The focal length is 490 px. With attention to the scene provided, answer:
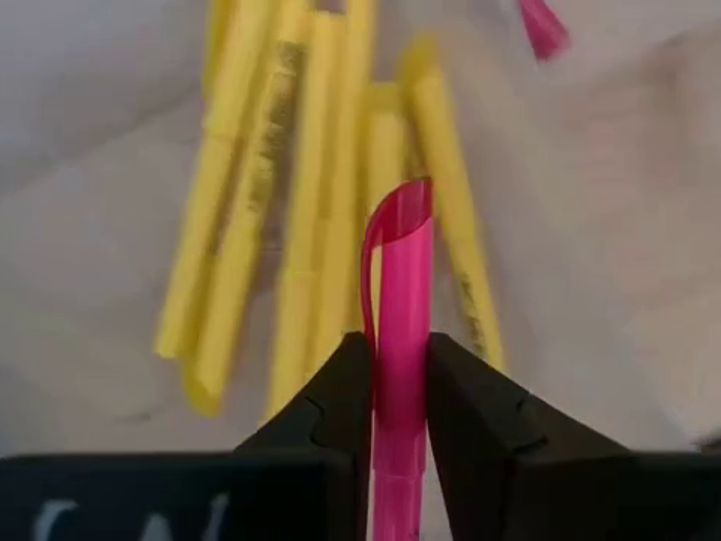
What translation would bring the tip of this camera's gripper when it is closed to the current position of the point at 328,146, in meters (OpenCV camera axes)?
(-0.019, -0.058, 0.038)

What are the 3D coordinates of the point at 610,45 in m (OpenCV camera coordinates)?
(0.079, -0.071, 0.154)

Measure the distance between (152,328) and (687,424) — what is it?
0.214 m

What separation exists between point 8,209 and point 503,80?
16.9 centimetres

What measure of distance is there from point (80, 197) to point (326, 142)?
0.085m

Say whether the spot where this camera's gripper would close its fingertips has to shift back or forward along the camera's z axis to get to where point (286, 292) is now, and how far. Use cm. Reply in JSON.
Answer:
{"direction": "forward", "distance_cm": 4.6}

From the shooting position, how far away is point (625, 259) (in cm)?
17.5

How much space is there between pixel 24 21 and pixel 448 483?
17.4 centimetres

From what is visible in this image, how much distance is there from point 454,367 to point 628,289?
124 mm

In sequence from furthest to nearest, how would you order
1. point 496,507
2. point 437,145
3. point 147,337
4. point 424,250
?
1. point 147,337
2. point 437,145
3. point 424,250
4. point 496,507

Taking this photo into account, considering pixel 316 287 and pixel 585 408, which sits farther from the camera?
pixel 585 408

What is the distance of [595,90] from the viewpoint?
0.158m

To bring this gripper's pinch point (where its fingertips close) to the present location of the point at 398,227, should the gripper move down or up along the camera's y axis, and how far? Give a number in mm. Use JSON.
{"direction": "up", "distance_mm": 29}

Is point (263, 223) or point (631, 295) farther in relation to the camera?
point (631, 295)

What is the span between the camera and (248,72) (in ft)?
0.459

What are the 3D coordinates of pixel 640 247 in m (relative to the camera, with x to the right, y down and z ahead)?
(0.100, -0.008, 0.174)

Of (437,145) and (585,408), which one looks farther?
(585,408)

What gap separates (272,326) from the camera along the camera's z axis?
0.573ft

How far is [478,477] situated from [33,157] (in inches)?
6.49

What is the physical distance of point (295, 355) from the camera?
15.9cm

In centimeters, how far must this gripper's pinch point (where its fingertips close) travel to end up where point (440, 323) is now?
6.9

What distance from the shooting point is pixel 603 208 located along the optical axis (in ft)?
0.556

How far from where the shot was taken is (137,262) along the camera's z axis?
0.548ft

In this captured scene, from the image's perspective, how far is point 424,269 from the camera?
10.1 centimetres

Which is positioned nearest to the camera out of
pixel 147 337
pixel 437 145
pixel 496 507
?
pixel 496 507

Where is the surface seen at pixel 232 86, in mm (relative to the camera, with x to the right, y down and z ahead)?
(-37, -53, 140)

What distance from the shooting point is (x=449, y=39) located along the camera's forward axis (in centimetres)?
15.2
